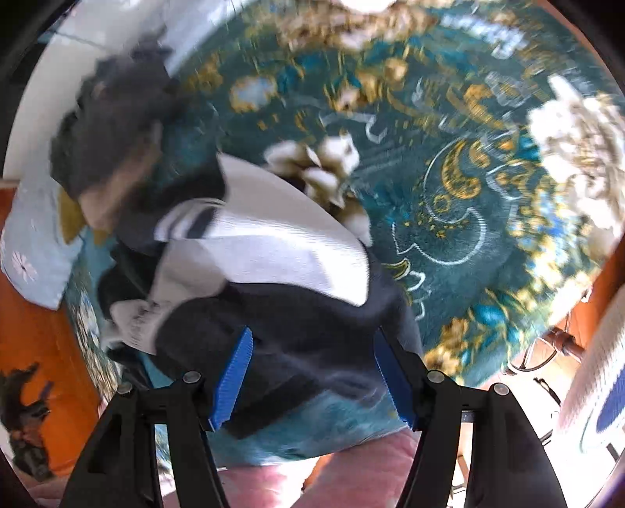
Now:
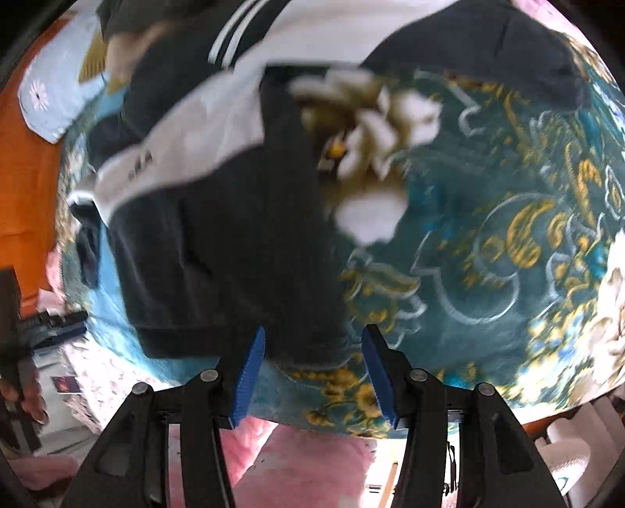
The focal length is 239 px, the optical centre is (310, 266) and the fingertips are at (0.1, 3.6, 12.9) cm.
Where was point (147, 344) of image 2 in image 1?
[232, 430]
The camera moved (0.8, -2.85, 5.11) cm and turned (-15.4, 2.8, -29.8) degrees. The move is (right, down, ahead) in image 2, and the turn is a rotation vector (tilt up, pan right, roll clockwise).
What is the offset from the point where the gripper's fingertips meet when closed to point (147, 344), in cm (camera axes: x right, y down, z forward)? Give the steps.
Match in image 1: (232, 430)
Lens distortion: too large to triangulate
Estimated depth ~ 22.0 cm
Right of the camera ~ -19.0 cm
Down from the camera ~ 9.1 cm
Offset = (right, down, depth) - fingertips = (-19.0, 9.1, 22.0) - (0.1, 3.6, 12.9) = (-19.1, 5.5, 9.1) cm
If I closed now, would that point be between the fingertips? no
